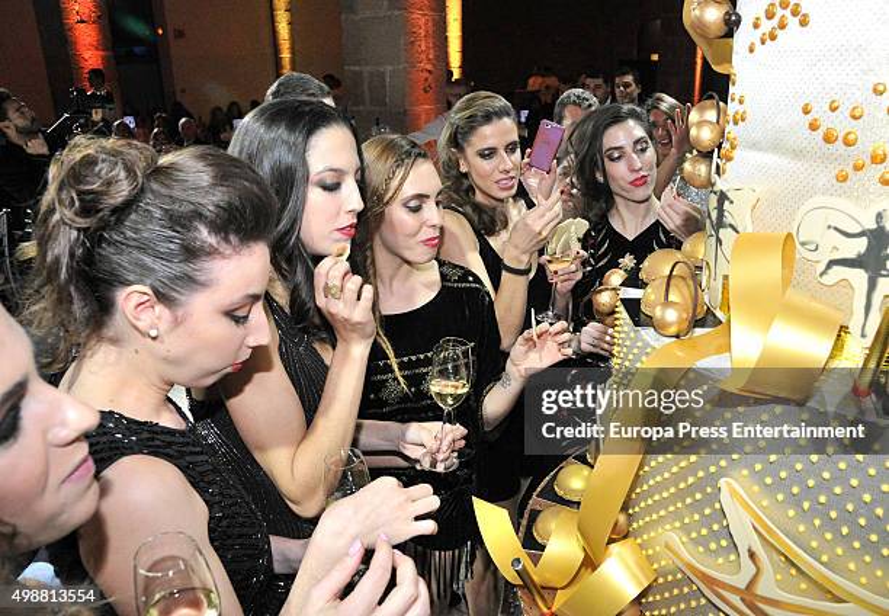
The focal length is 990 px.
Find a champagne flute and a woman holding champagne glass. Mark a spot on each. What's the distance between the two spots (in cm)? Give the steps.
Champagne flute: pixel (451, 379), depth ≈ 166.2 cm
Woman holding champagne glass: pixel (432, 358), depth ≈ 179.3 cm
Difference across the image ≈ 4.5 cm
Depth difference = 179.3 - 166.2 = 13.1 cm
Distance = sqrt(difference across the image^2 + depth difference^2) = sqrt(4.5^2 + 13.1^2) = 13.9 cm
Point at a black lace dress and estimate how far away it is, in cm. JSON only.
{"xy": [420, 404], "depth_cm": 177.6}
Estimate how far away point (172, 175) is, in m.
1.281
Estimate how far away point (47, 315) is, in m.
1.268
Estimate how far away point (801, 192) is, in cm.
103.9
